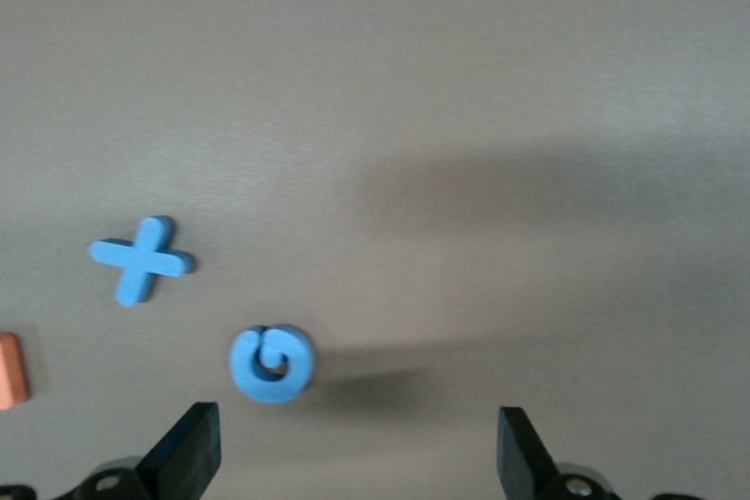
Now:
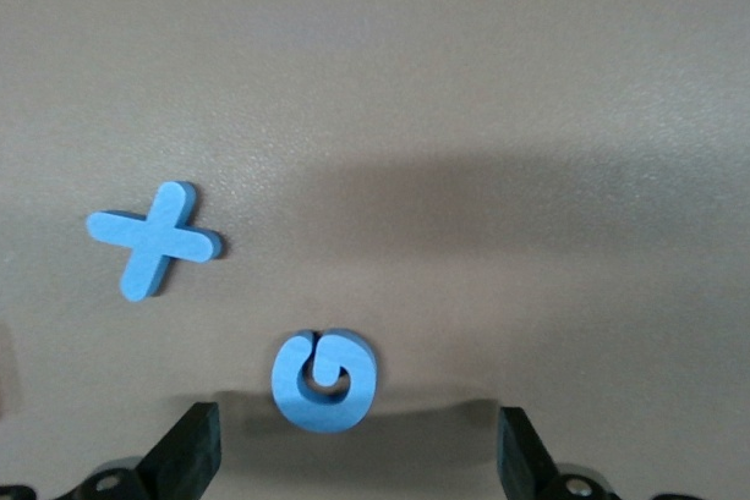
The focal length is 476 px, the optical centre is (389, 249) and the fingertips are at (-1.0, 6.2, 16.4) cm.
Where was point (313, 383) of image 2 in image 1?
[263, 366]
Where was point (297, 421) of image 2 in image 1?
[252, 395]
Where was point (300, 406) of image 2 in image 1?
[253, 383]
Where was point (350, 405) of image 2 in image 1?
[291, 381]
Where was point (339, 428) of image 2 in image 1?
[283, 399]
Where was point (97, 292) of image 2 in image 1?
[99, 300]
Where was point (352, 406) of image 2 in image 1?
[293, 381]
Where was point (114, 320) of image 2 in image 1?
[113, 321]
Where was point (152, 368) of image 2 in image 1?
[144, 357]
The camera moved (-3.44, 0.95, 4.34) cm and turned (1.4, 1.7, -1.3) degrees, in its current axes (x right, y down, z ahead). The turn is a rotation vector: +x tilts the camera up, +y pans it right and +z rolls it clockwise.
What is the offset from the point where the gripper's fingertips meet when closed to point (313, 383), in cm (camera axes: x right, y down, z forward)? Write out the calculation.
Same point in image 1: (263, 366)
Lens distortion: small
With the camera's turn undone = (263, 366) rotated by (-1.4, -1.7, 1.3) degrees = (244, 376)
Shift in x = 244 - 313 = -69 px
Pixels from centre = 244 - 389 = -145 px
Depth = (focal length · move right - pixels from centre · move ahead) / shift = (476 · (-3.44) - (-145) · 4.34) / (-69) = (-1637.44 - (-629.3)) / (-69) = -1008.14 / (-69) = 14.6 cm
Right of the camera = (x - centre x) · depth / focal length = (313 - 389) · 14.6 / 476 = -2.3 cm
Down from the camera = (y - centre y) · depth / focal length = (383 - 249) · 14.6 / 476 = 4.1 cm
Offset = (right, down, depth) - fingertips = (-2.3, 4.1, 14.6) - (-1.0, 6.2, 16.4) = (-1.3, -2.1, -1.8) cm
Is that point where the fingertips would close? no
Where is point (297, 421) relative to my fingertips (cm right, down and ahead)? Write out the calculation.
Same point in image 1: (252, 395)
Lens distortion: small
With the camera's turn undone = (252, 395) rotated by (-1.4, -1.7, 1.3) degrees = (232, 406)
Shift in x = 232 - 297 = -65 px
Pixels from centre = 232 - 389 = -157 px
Depth = (focal length · move right - pixels from centre · move ahead) / shift = (476 · (-3.44) - (-157) · 4.34) / (-65) = (-1637.44 - (-681.38)) / (-65) = -956.06 / (-65) = 14.7 cm
Right of the camera = (x - centre x) · depth / focal length = (297 - 389) · 14.7 / 476 = -2.8 cm
Down from the camera = (y - centre y) · depth / focal length = (421 - 249) · 14.7 / 476 = 5.3 cm
Offset = (right, down, depth) - fingertips = (-2.8, 5.3, 14.7) - (-1.0, 6.2, 16.4) = (-1.8, -0.9, -1.7) cm
Is that point where the fingertips would close? maybe
